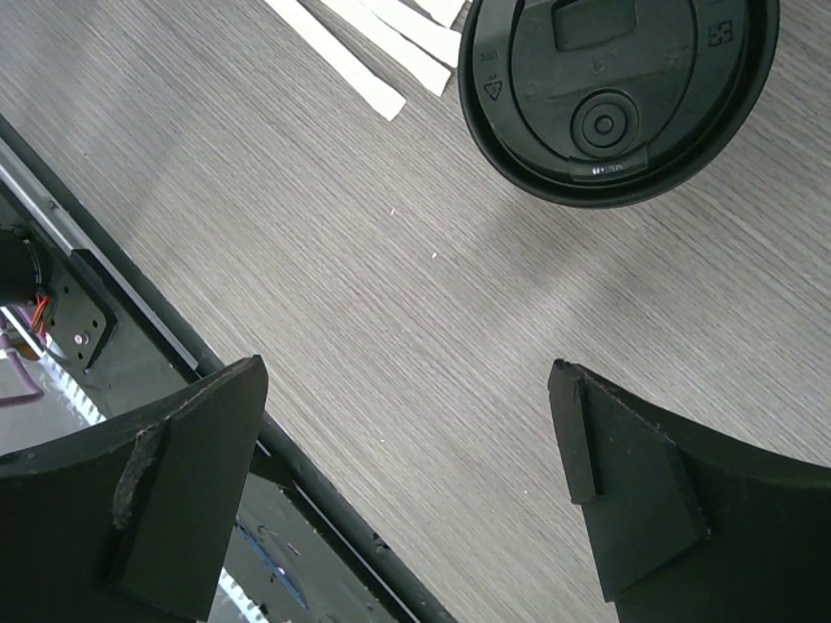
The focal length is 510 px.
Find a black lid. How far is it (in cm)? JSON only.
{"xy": [599, 103], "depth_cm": 14.2}
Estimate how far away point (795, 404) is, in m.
0.226
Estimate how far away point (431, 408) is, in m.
0.305
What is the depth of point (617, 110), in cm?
14.0
